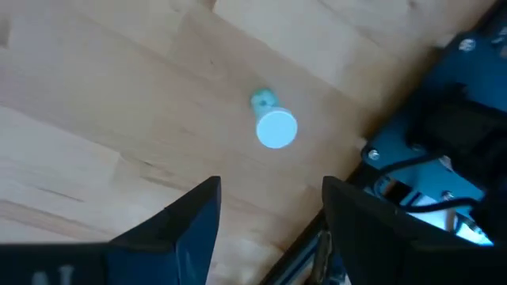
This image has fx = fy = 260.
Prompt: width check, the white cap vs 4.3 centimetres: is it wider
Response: no

